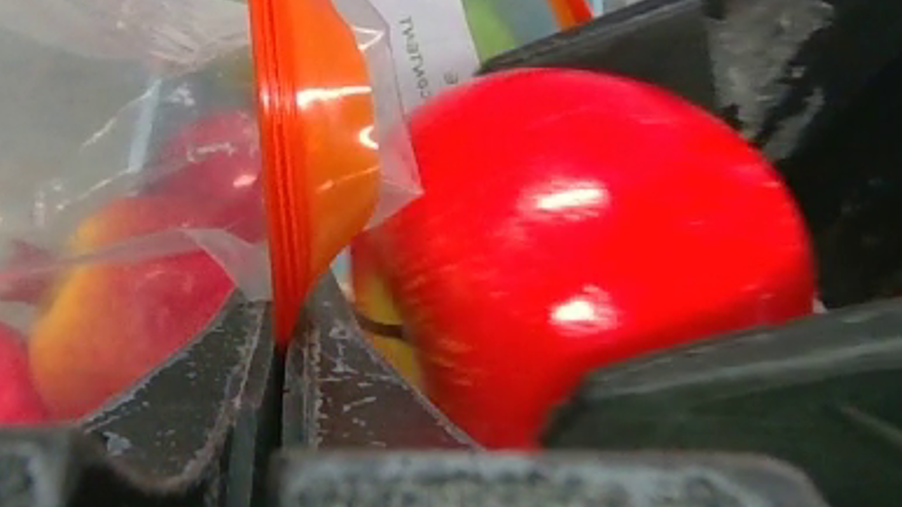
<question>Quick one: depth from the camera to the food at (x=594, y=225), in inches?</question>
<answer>~4.9 in</answer>
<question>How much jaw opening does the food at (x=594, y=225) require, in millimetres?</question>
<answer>~58 mm</answer>
